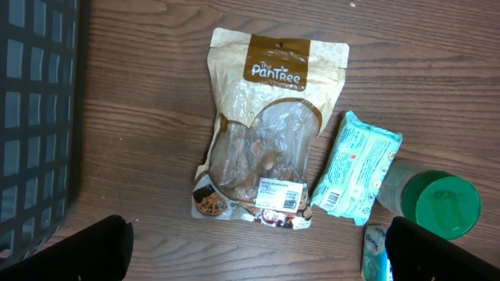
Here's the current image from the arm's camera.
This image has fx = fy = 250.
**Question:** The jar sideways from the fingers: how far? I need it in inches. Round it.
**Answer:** Right 7 in.

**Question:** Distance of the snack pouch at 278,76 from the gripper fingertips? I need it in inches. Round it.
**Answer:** Approximately 8 in.

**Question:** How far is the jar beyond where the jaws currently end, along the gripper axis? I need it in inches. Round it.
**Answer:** Approximately 5 in.

